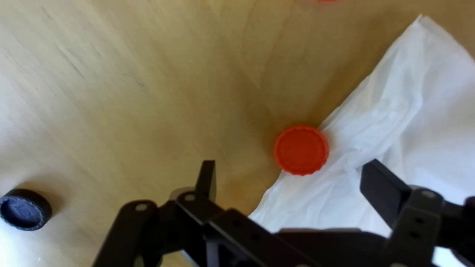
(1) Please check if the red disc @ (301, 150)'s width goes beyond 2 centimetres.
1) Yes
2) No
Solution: 1
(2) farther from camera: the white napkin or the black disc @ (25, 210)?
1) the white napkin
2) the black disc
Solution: 2
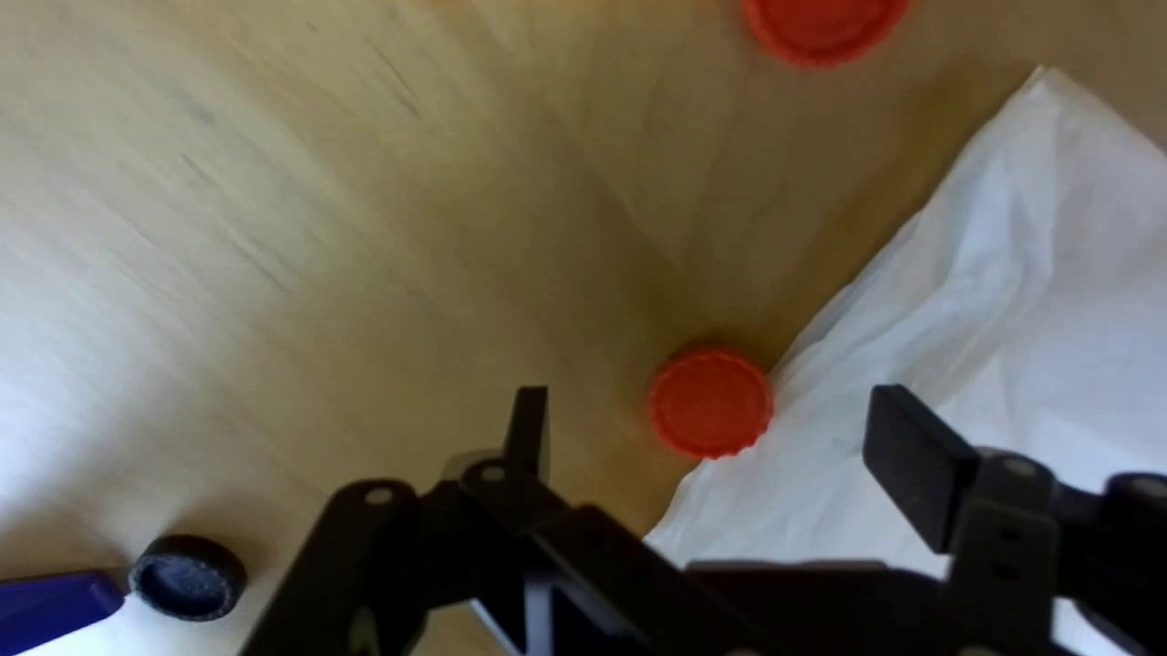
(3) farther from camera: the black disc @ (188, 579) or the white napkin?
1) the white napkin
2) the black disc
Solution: 2
